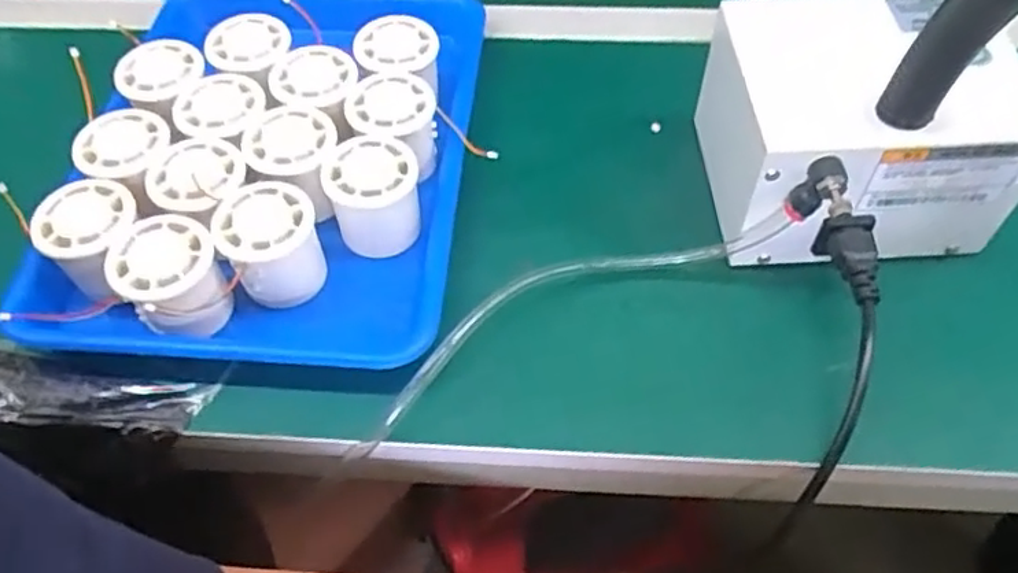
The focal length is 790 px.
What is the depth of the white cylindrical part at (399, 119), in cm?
53.4
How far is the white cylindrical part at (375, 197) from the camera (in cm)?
50.1
